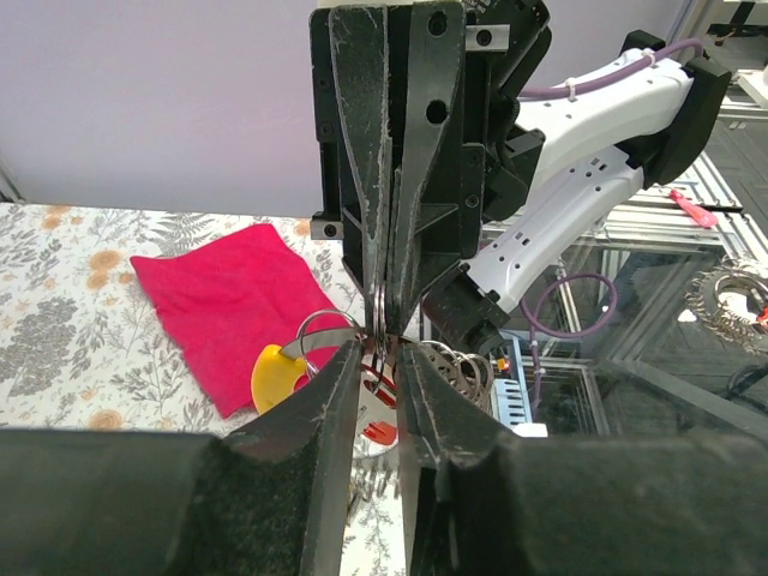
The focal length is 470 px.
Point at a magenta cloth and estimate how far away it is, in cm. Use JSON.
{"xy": [238, 294], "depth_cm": 63.0}
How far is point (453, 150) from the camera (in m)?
0.187
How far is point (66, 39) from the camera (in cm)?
62.5
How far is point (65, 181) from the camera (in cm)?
80.0
